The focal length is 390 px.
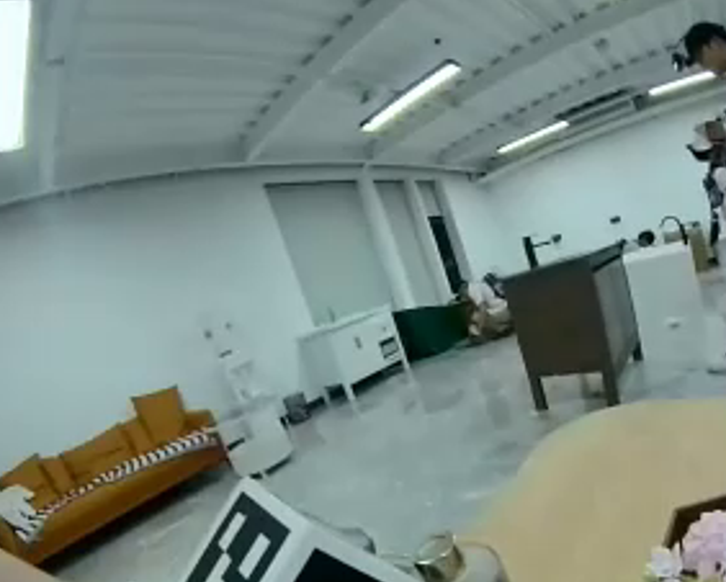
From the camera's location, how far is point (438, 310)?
14.979 feet

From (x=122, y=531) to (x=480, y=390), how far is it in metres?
2.660

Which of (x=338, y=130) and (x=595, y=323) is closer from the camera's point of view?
(x=595, y=323)

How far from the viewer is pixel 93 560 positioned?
5.563ft

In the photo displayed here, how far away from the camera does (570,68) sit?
3.924 metres

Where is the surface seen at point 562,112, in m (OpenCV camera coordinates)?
(2.551, -2.505, 4.858)

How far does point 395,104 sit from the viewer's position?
137.06 inches

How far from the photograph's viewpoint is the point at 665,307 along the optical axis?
8.256ft

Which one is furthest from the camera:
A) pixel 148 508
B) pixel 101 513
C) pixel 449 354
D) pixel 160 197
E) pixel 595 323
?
pixel 449 354

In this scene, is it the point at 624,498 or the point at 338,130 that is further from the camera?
the point at 338,130

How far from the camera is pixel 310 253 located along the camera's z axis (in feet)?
14.576

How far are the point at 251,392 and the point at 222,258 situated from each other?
1325 millimetres

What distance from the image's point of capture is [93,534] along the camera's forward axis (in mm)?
2129

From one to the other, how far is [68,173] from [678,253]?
15.336 feet

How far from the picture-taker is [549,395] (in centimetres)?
204.2

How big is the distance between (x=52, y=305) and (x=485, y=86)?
4305 mm

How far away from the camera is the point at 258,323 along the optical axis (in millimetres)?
3693

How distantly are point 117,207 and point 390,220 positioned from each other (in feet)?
10.554

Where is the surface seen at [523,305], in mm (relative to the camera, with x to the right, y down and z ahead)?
(776, 45, 1814)

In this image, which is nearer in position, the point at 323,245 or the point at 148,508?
the point at 148,508

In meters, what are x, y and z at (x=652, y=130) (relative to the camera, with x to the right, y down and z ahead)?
(3.756, -2.400, 4.529)

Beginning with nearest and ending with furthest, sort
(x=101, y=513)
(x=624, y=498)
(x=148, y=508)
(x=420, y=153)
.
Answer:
(x=624, y=498)
(x=101, y=513)
(x=148, y=508)
(x=420, y=153)

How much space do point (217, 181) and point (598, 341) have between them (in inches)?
142.37
